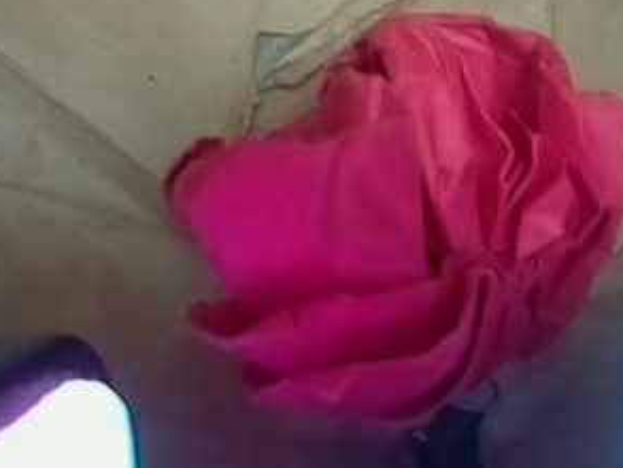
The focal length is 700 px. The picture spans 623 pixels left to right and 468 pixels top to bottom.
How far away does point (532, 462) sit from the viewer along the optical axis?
121mm

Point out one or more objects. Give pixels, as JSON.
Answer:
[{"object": "red paper", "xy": [409, 222]}]

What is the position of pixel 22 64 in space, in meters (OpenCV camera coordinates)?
(-0.047, -0.027, 0.114)

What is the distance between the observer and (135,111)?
0.118 m

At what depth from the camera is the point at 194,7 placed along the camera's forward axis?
0.371 ft

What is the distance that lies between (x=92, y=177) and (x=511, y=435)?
0.083 metres

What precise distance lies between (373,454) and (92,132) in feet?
0.233

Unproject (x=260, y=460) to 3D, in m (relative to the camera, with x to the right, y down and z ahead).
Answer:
(-0.009, 0.038, 0.123)

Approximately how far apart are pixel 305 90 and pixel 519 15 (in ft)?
0.130

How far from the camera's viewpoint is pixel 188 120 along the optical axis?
0.119 metres

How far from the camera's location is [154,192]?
0.398 feet

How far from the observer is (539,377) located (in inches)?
4.66

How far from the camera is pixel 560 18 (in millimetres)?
116

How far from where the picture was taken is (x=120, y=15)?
11.3cm
